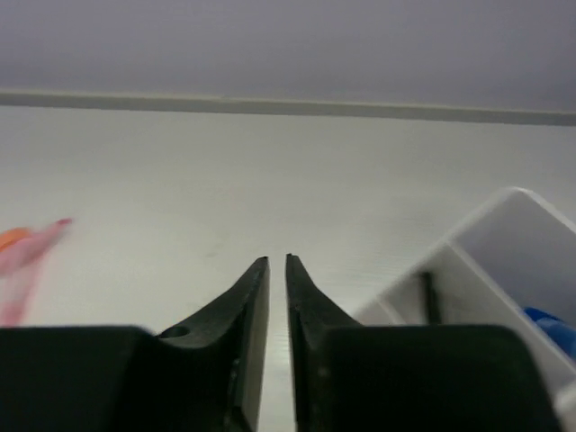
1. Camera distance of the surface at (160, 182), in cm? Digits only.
38.5
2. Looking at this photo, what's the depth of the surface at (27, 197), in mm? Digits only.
383
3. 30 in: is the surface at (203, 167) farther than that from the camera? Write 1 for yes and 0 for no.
0
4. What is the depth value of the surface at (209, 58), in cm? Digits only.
42.3
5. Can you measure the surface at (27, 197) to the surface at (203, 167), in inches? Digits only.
7.6
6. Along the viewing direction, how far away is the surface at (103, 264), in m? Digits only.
0.337
